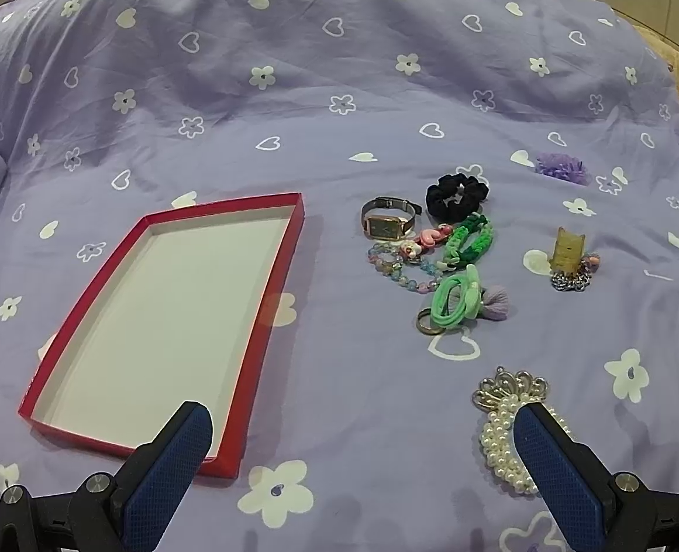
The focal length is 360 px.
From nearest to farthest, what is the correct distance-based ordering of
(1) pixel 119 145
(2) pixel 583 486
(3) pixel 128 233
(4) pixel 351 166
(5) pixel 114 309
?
(2) pixel 583 486, (5) pixel 114 309, (3) pixel 128 233, (4) pixel 351 166, (1) pixel 119 145

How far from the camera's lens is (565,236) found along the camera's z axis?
0.934ft

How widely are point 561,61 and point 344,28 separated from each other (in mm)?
409

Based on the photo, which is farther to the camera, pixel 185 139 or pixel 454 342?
pixel 185 139

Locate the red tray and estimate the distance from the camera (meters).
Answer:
(262,321), 0.251 meters

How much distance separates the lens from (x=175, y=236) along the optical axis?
0.404 m

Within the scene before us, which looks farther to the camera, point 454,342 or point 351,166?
point 351,166

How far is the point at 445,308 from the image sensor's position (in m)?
0.265

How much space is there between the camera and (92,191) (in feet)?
1.543

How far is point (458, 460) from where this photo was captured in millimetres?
171

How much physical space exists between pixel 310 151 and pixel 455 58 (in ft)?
1.037

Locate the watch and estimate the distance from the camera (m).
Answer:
(388, 218), 0.344 m

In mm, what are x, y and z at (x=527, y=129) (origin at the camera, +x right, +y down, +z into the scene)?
(322, -263, 535)

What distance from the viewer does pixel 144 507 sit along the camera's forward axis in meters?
0.061

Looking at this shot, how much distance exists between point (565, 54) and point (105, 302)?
83.4cm

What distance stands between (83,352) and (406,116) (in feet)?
1.789

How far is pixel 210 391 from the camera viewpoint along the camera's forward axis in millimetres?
235

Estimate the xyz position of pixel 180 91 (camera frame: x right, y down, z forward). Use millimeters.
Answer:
(-265, -307, 499)

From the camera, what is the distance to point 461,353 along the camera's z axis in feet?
0.772

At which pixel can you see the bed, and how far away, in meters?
[321,92], 0.545 meters
